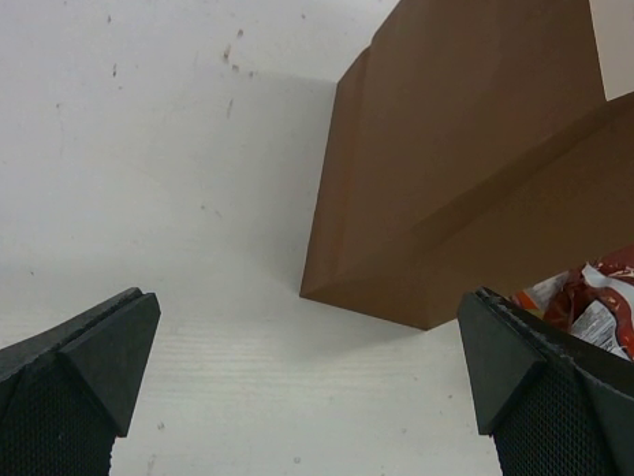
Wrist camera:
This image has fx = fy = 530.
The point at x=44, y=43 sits 40 cm from the camera.
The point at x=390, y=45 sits 38 cm from the camera.
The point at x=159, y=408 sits 34 cm from the camera.
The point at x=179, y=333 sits 36 cm from the camera.
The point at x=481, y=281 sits 32 cm from the camera.
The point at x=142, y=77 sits 42 cm from the camera.
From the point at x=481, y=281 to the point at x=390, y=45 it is 18 cm.
